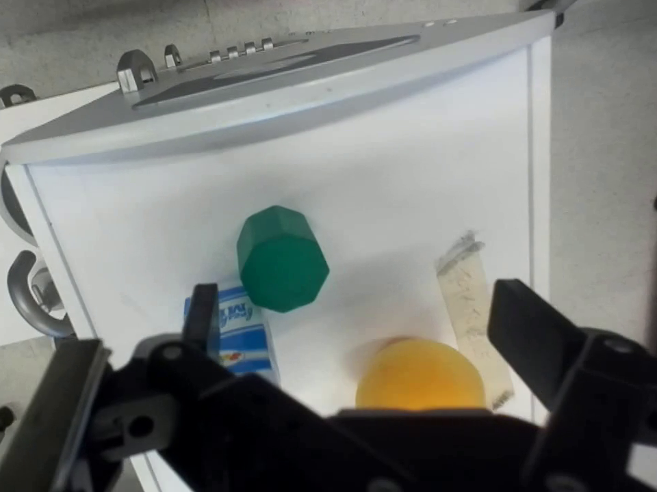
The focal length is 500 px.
Input: Rotate the picture 270 degrees clockwise. Does the yellow ball at (420,376) end up above or below the green block at (283,265)?
Output: above
Input: Of the two ends of the x-interval covering the yellow ball at (420,376) and the green block at (283,265), which, right or left, is set by the yellow ball at (420,376)?
Output: right
